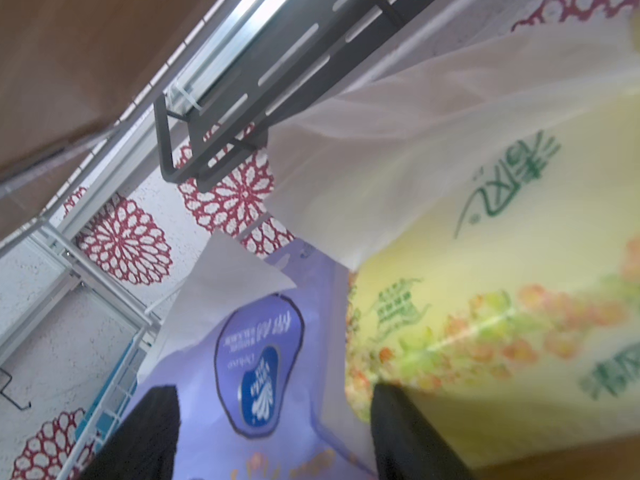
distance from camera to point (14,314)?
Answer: Somewhere near 54.3 centimeters.
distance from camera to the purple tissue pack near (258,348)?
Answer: Somewhere near 14.5 centimeters.
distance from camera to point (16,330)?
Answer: Somewhere near 52.1 centimeters.
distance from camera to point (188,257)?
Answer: Somewhere near 58.8 centimeters.
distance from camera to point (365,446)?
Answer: Somewhere near 11.0 centimeters.
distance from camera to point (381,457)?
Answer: Somewhere near 9.6 centimeters.
